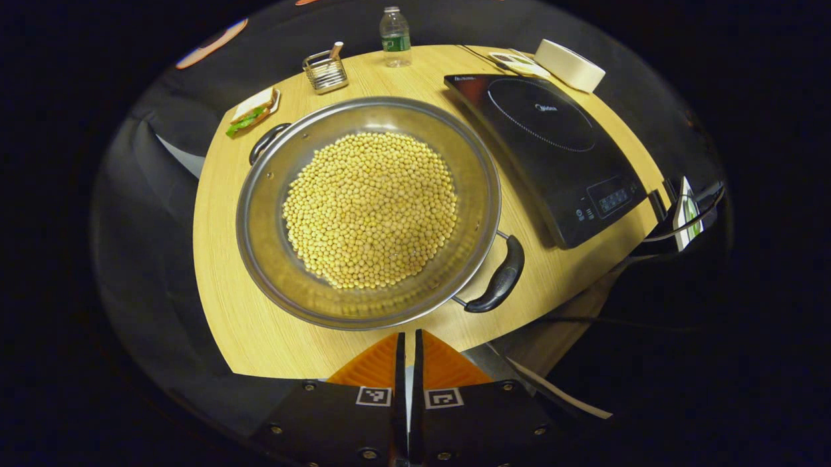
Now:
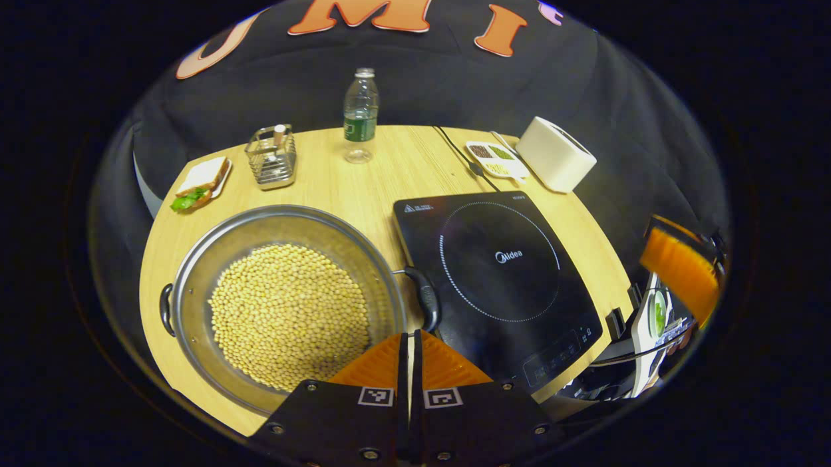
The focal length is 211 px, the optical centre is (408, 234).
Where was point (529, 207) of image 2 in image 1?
[555, 88]
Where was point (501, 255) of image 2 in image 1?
[540, 107]
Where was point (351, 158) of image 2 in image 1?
[393, 65]
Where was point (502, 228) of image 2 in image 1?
[534, 94]
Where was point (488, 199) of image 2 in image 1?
[519, 78]
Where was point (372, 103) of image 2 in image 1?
[403, 27]
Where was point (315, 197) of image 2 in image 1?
[372, 89]
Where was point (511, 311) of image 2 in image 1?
[558, 139]
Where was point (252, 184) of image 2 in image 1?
[309, 93]
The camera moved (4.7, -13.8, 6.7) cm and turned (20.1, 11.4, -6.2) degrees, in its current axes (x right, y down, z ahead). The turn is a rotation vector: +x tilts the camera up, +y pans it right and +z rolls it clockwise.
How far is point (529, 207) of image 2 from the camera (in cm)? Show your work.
Match in image 1: (555, 88)
Lens distortion: too large to triangulate
Estimated depth ≈ 32.1 cm
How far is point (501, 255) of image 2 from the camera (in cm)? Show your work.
Match in image 1: (540, 107)
Lens distortion: too large to triangulate
Estimated depth ≈ 25.0 cm
